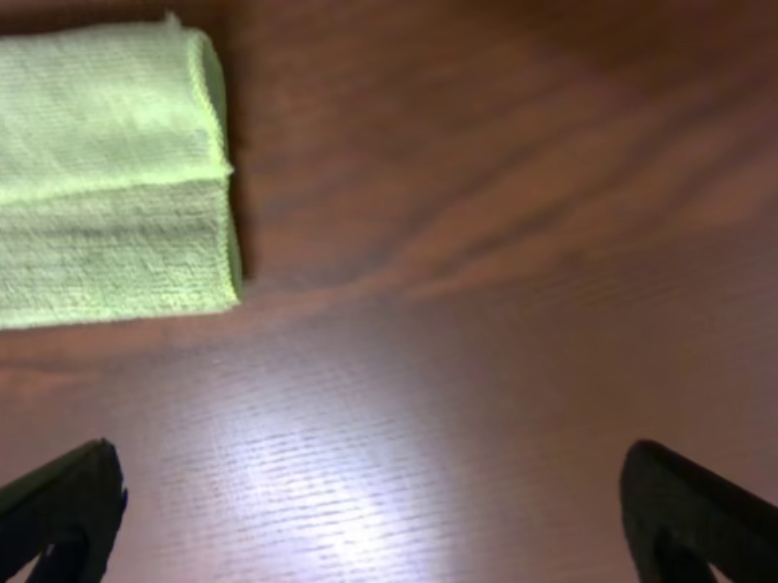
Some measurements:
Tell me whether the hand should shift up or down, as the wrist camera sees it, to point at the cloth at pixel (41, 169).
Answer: For the fingers to point right at the cloth, the wrist-cam view says move up.
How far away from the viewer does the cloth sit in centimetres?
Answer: The cloth is at a depth of 21.0 centimetres.
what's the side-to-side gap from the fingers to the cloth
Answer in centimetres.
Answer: Measured sideways from the fingers, the position of the cloth is 13.0 centimetres left.
